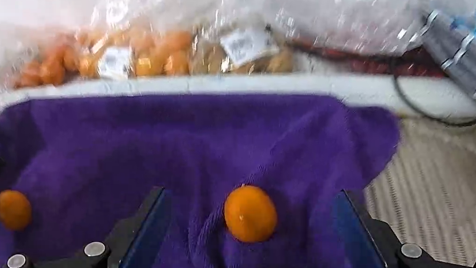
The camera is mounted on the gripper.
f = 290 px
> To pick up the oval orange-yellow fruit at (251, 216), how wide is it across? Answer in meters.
Maybe 0.031 m.
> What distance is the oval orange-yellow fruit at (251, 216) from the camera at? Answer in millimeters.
Looks like 161 mm.
